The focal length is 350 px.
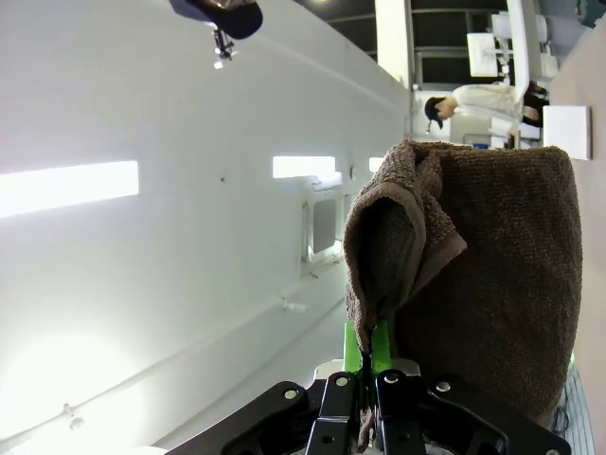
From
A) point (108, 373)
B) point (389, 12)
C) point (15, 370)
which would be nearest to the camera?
point (15, 370)

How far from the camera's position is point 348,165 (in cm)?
370.2

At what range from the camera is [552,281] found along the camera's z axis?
11.6 cm

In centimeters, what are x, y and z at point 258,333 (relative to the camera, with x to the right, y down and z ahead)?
(-30.2, 73.6, 259.7)

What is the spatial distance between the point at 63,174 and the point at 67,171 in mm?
26

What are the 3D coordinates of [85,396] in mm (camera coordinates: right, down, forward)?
(-1075, 802, 1387)

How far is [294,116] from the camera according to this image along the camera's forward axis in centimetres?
274.3

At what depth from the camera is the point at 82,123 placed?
51.99 inches

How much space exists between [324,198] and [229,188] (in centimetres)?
130.5

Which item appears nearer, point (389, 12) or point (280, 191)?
point (280, 191)

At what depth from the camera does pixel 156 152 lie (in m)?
1.698

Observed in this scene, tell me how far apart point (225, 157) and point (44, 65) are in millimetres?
1268

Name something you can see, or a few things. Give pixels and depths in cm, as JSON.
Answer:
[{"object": "brown cloth", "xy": [493, 265], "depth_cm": 12.3}]

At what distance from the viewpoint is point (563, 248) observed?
11.4 cm

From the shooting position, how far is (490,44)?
12.065 ft

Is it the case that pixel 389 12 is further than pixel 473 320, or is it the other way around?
pixel 389 12

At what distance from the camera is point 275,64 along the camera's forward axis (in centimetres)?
244.5

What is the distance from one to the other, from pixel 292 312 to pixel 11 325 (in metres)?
2.246
